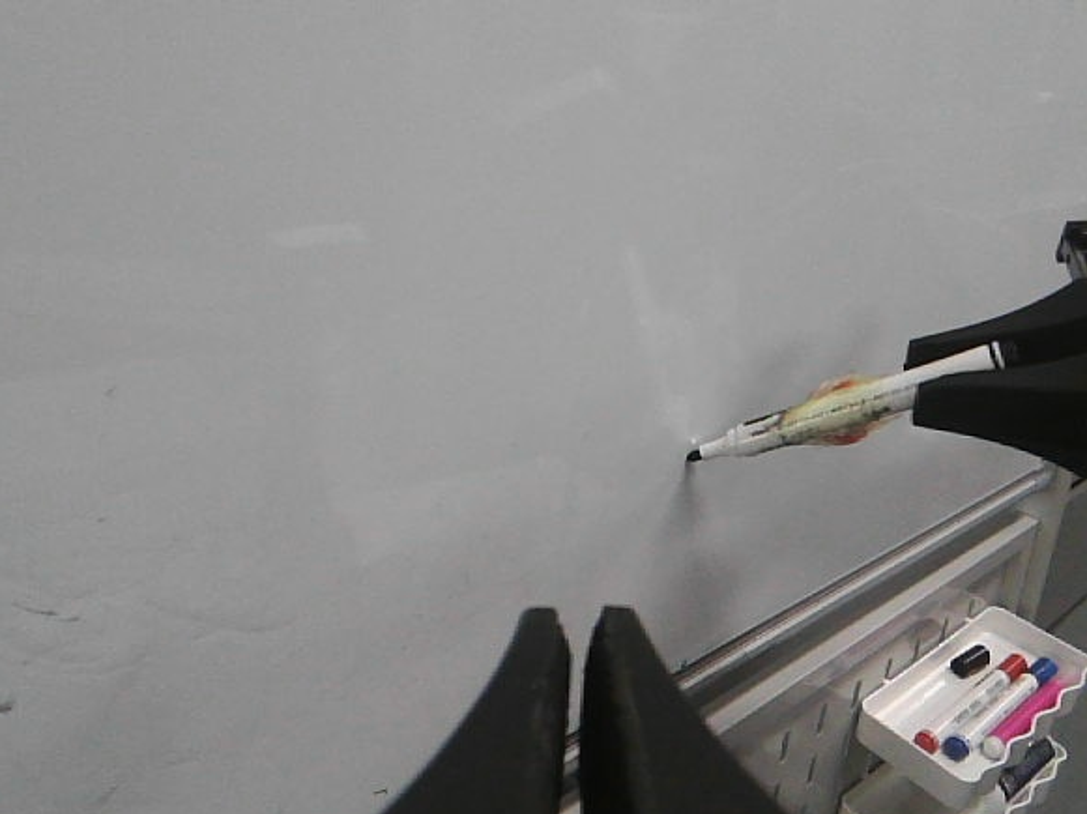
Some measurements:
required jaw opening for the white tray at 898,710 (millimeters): 91
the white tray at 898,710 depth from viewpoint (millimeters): 653
